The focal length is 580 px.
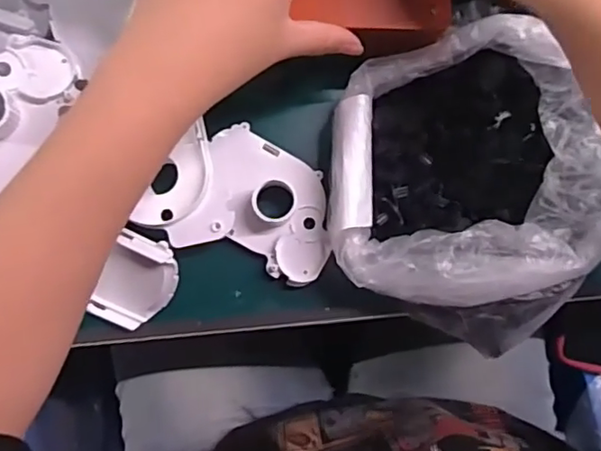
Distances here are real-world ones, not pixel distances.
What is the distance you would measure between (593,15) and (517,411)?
377 mm

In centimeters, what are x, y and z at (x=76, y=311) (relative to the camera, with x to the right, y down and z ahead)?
(-11.0, 4.2, 29.0)

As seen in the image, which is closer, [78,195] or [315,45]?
[78,195]

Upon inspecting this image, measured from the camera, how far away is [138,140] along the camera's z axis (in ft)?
0.885

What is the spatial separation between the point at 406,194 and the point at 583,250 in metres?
0.108

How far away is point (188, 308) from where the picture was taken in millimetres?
372

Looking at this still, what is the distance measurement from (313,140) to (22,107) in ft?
0.579

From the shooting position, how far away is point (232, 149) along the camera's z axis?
37.0 centimetres

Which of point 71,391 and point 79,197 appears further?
point 71,391

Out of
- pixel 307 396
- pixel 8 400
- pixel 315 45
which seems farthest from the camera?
pixel 307 396

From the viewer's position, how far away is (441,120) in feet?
1.221

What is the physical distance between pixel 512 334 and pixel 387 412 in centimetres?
11.2

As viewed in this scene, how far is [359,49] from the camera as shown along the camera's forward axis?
0.329 meters

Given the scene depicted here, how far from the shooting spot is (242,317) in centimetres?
38.2

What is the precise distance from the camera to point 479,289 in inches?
13.50

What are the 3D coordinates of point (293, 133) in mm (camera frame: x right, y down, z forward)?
(-5, -62, 393)

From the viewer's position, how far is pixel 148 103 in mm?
266

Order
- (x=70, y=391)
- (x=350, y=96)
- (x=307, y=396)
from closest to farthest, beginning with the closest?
(x=350, y=96) < (x=307, y=396) < (x=70, y=391)

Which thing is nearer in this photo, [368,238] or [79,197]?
[79,197]

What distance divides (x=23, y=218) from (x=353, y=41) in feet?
0.629

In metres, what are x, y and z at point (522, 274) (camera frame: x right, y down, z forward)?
(0.130, 0.029, 0.335)

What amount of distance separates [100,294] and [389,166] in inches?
7.64

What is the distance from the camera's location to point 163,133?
0.896 ft
